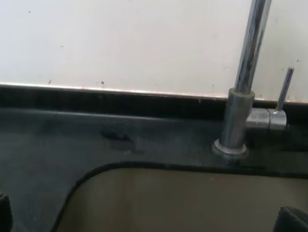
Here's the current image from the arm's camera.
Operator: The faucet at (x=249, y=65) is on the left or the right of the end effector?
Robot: right
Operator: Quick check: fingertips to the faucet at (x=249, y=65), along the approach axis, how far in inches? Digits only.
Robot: 11.7
